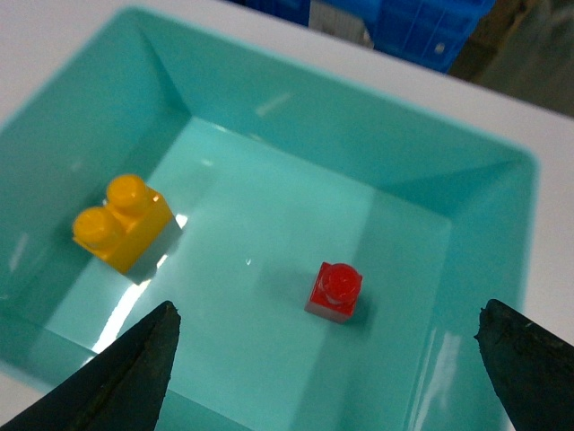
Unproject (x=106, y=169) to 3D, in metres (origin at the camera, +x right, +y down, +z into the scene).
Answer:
(-0.159, -0.047, 0.311)

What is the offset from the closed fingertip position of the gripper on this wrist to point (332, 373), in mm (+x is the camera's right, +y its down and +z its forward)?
(21, 88, 167)

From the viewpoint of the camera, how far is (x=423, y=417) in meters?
0.233

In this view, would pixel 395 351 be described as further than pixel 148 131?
No

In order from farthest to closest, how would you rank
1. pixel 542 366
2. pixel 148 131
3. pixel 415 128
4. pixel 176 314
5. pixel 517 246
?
pixel 148 131, pixel 415 128, pixel 517 246, pixel 176 314, pixel 542 366

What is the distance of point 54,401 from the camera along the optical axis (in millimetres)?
64

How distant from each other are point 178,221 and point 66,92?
0.122 m

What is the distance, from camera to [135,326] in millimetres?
84

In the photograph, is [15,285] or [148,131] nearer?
[15,285]

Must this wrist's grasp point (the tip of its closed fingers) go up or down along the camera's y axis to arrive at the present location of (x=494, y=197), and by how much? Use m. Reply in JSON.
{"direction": "up", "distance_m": 0.042}

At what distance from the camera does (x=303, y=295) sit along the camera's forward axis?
0.954 ft

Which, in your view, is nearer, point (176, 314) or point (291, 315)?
point (176, 314)

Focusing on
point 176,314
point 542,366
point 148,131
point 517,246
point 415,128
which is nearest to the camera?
point 542,366

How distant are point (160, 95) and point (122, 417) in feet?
1.037

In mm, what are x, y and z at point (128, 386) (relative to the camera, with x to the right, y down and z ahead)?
(-33, 33, 73)

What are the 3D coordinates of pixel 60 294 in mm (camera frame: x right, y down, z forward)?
(-175, 54, 275)

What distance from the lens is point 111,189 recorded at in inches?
9.99

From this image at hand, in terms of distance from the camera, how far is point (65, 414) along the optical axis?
0.061m

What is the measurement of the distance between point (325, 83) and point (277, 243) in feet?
0.436

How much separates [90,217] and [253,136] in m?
0.159

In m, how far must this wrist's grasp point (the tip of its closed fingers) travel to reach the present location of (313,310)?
0.179

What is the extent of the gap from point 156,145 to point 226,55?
4.64 inches

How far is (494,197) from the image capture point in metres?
0.255

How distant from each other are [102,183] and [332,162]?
20.1 cm

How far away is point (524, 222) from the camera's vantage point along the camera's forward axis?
21.6 cm

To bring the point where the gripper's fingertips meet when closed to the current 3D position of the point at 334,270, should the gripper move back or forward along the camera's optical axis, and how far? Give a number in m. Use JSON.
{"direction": "forward", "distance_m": 0.144}

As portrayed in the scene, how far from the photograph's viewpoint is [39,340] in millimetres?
243
